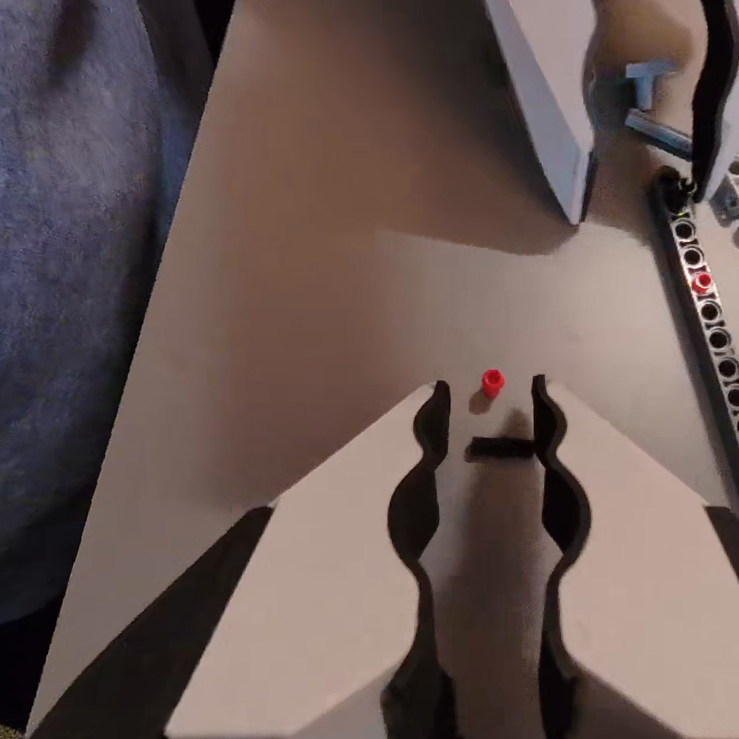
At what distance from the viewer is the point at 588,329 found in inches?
6.38

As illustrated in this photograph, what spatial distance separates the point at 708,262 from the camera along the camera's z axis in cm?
16.3

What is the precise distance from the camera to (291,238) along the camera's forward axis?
0.18 m

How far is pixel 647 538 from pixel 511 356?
0.289 feet

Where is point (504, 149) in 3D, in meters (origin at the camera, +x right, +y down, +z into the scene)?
(0.041, -0.063, 0.182)

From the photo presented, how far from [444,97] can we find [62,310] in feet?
0.38

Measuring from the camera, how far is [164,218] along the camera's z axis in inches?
7.72

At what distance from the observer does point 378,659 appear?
0.223ft

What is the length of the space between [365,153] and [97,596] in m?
0.14

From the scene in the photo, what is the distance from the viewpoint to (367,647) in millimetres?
70

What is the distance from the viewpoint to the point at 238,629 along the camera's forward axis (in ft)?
0.25

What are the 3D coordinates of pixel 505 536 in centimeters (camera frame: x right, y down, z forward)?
(3.5, 4.2, 14.8)

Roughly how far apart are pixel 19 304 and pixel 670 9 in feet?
0.64

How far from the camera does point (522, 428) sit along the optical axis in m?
0.16

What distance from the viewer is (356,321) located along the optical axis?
0.564ft

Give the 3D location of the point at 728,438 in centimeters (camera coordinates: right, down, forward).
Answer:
(9.4, 1.8, 14.4)
